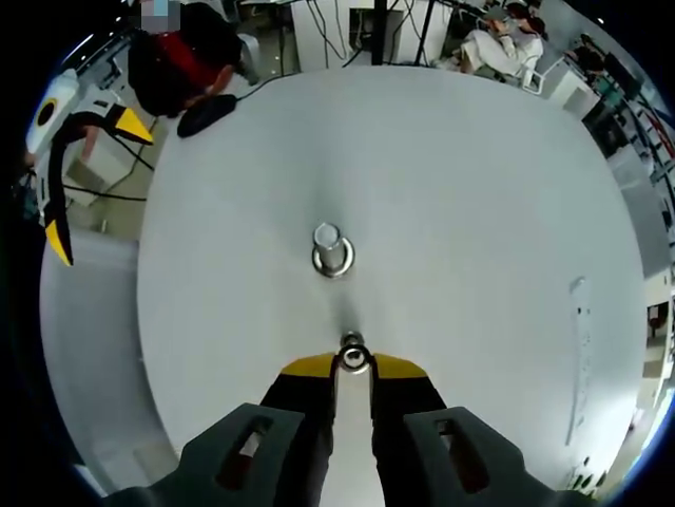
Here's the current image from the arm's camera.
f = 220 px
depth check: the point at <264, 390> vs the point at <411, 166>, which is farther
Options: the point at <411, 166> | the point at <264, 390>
the point at <411, 166>
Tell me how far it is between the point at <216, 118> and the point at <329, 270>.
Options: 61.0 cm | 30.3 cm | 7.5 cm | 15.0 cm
30.3 cm
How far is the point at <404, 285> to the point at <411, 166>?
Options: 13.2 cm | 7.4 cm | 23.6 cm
13.2 cm
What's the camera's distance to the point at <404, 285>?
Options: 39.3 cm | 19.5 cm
19.5 cm
